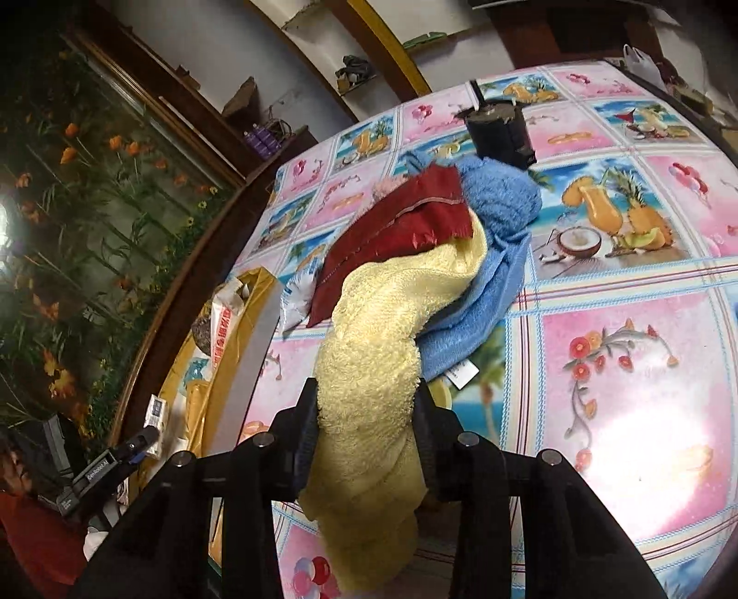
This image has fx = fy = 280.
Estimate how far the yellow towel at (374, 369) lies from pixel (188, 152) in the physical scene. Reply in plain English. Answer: Somewhere around 155.3cm.
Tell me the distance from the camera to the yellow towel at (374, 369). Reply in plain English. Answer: About 10.5cm.
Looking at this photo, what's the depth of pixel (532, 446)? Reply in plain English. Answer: Roughly 10.9cm.
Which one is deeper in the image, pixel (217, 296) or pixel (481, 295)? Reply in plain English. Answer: Pixel (217, 296) lies farther out.
